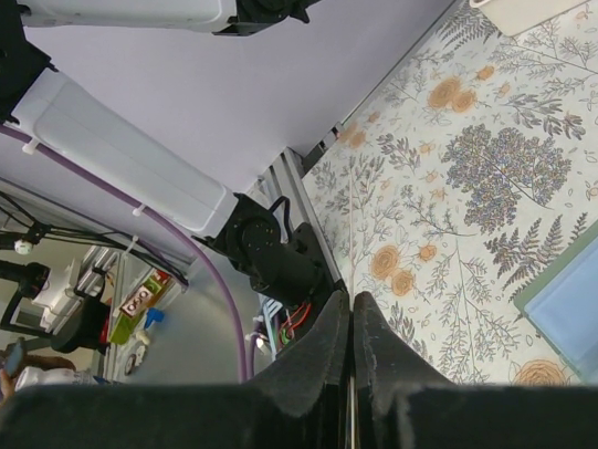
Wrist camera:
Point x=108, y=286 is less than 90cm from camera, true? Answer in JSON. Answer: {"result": false}
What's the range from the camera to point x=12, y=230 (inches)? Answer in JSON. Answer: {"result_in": 30.8}
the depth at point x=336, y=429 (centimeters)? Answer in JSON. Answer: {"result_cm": 6.0}
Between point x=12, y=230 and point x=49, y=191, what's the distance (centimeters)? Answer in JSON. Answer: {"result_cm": 7.9}
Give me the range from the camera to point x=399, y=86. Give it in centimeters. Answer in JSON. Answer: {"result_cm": 64.1}
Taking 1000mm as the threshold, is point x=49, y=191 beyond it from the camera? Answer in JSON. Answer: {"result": false}
